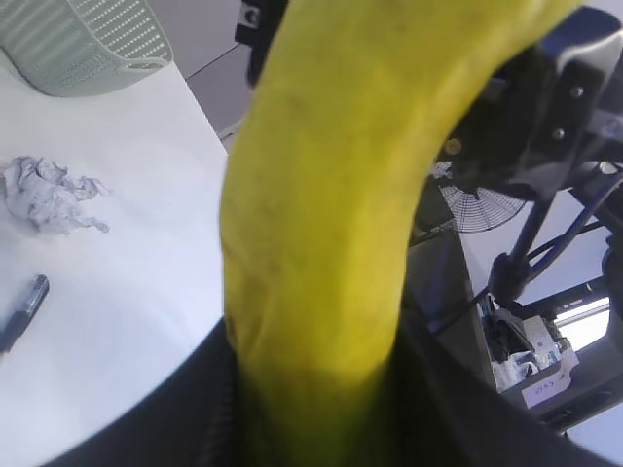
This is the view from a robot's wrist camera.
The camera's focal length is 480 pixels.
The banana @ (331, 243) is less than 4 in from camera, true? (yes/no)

Yes.

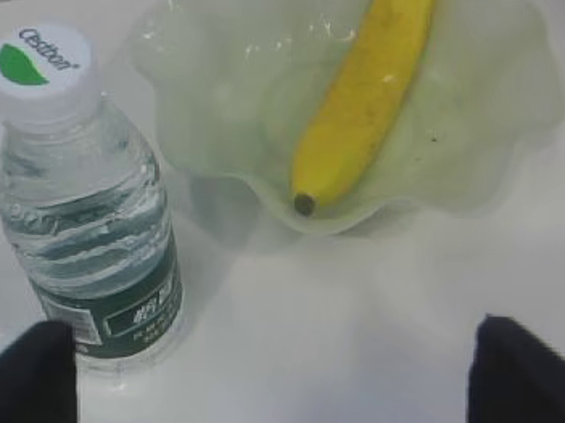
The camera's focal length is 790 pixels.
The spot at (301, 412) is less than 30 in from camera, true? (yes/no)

Yes.

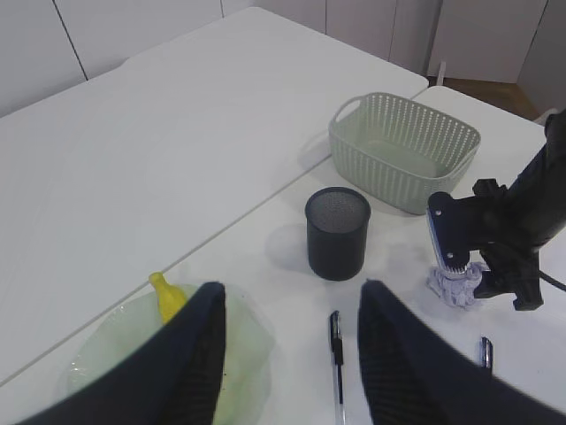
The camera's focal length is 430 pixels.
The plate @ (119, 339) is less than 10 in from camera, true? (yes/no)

No.

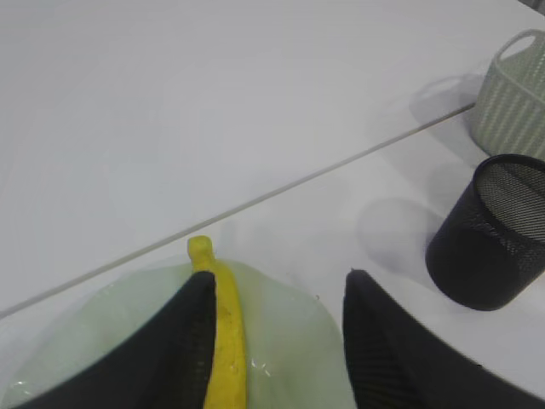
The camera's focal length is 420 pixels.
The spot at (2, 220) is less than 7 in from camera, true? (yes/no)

No.

